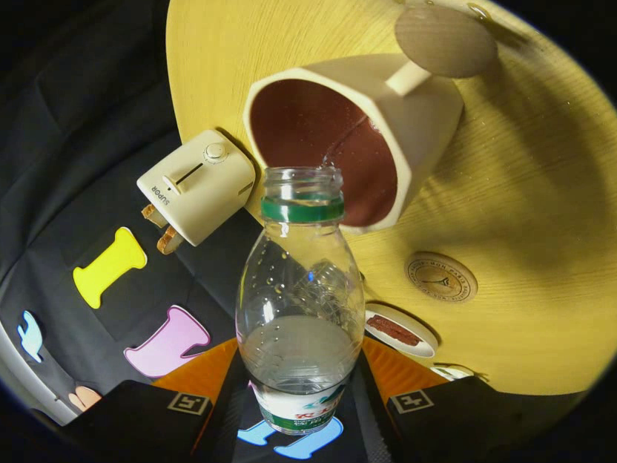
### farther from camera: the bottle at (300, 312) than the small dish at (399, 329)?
no

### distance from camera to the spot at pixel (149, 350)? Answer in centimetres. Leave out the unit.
49.7

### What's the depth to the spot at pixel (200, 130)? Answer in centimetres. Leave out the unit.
43.7

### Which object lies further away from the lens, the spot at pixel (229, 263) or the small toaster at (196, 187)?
spot at pixel (229, 263)

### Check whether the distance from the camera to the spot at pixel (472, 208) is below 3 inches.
no

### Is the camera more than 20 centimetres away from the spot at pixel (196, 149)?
yes

